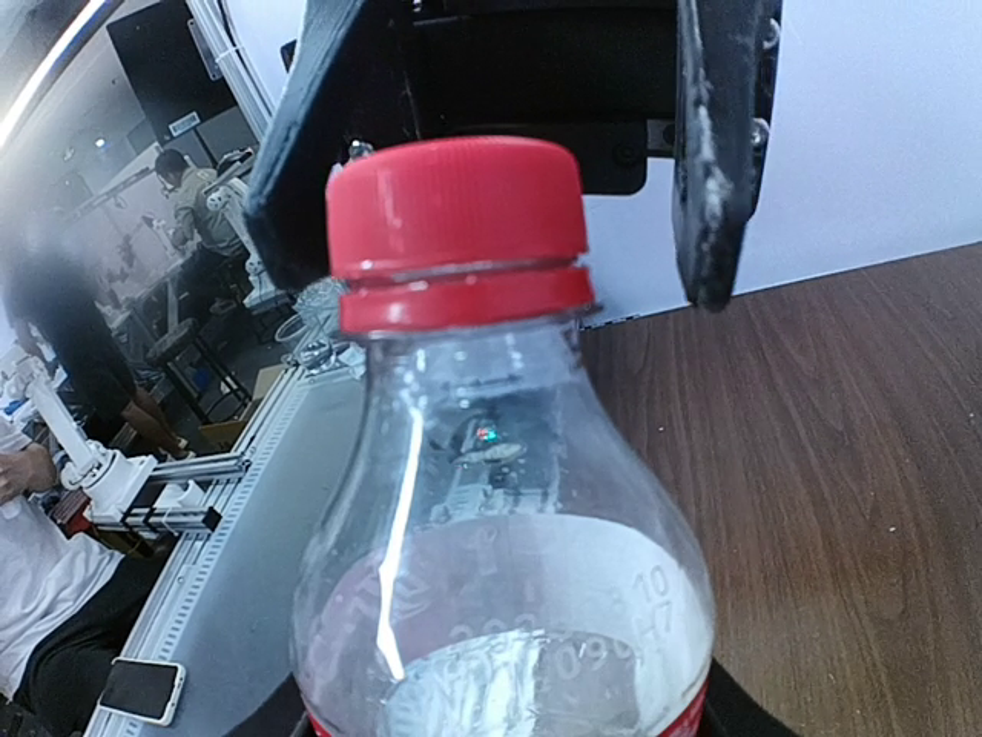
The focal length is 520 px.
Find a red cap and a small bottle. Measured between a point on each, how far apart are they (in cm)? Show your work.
Red cap: at (458, 231), depth ≈ 5.5 cm
Small bottle: at (507, 582), depth ≈ 5.7 cm
Gap across the image ≈ 4.0 cm
Depth gap = 5.7 − 5.5 = 0.2 cm
Distance = √(gap across the image² + depth gap²) = √(4.0² + 0.2²) = 4.0 cm
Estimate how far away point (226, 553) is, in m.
0.594
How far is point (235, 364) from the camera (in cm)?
295.5
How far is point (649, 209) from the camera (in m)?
0.611
